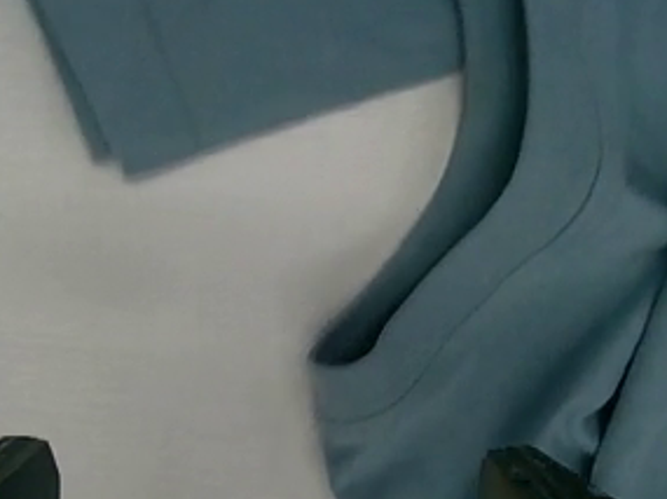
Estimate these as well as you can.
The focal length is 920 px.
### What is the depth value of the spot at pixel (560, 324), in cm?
28.0cm

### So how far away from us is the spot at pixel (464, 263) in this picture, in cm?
26.0cm

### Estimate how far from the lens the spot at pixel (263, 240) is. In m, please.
0.266m

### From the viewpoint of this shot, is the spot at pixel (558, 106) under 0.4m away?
yes

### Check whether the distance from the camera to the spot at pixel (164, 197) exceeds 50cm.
no

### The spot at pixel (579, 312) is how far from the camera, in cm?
27.7cm

